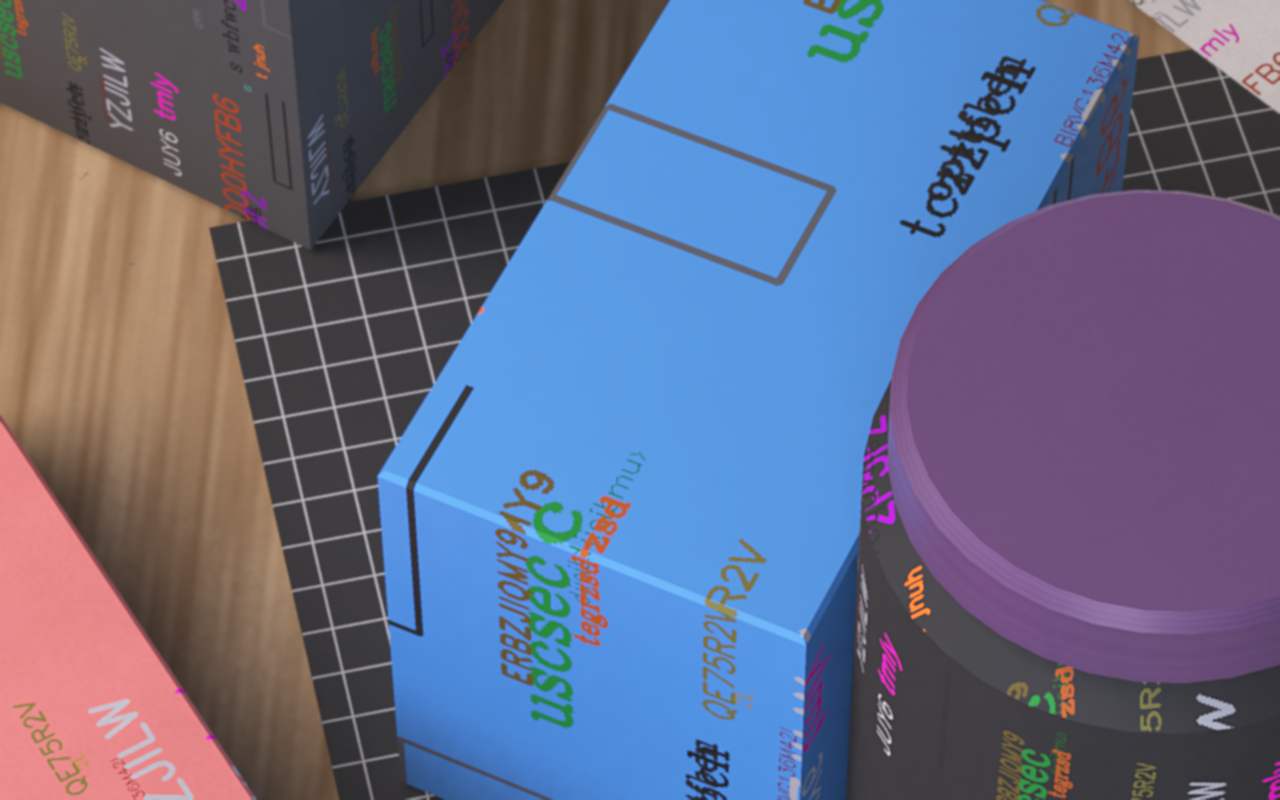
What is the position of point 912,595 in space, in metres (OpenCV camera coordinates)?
(0.034, 0.025, 0.683)

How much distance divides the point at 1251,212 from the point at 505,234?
0.628 ft

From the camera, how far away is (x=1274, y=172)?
0.865 meters

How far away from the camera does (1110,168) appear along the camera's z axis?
793 mm

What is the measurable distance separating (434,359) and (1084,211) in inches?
6.87

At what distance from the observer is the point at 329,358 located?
2.769 ft

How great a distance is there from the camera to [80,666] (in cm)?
76.5

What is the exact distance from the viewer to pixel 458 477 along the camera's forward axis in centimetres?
73.3

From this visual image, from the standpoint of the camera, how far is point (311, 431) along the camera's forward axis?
0.836 meters

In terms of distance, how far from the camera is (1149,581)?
0.662m

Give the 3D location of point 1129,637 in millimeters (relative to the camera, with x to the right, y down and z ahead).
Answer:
(60, 29, 661)

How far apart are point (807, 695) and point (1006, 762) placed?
0.048 metres

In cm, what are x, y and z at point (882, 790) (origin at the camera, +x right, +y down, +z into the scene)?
(3.2, 5.2, 72.4)

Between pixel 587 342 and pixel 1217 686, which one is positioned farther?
pixel 587 342

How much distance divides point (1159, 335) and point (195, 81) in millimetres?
208

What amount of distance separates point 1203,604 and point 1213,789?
35mm

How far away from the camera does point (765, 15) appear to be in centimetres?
77.9

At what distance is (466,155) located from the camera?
868mm

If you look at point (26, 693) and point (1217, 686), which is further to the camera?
point (26, 693)

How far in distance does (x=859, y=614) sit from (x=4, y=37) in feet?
0.698
